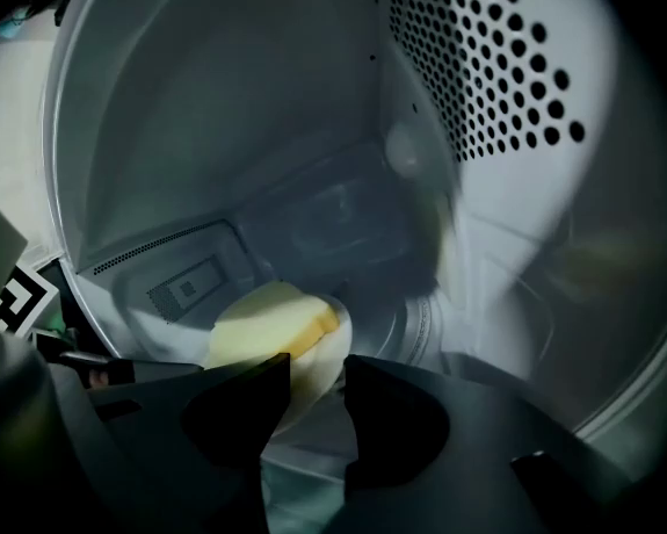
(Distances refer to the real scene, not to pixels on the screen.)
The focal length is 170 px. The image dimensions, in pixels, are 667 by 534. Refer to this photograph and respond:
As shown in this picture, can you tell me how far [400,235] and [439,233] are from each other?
0.524 feet

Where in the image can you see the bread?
[265, 324]

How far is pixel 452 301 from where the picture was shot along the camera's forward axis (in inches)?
3.61

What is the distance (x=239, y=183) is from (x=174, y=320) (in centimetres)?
20.6

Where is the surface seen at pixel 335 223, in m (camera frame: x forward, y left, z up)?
(0.258, -0.004, 0.066)

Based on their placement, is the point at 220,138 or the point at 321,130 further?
the point at 321,130

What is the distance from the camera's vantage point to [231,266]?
28.5cm

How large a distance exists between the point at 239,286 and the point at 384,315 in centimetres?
25.5

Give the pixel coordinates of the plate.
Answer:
(327, 354)

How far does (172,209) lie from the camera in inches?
5.84

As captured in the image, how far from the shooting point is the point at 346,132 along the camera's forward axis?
16.4 centimetres

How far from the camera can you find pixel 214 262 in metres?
0.258

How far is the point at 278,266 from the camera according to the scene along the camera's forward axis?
0.312 m

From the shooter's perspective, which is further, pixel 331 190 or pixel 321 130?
pixel 331 190

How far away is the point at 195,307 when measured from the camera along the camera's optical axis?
0.692 ft

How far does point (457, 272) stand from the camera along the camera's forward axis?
0.076 m

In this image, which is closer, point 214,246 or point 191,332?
point 191,332

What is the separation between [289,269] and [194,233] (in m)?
0.169

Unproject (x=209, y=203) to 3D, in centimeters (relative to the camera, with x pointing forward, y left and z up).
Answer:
(20.0, 17.0, 8.9)
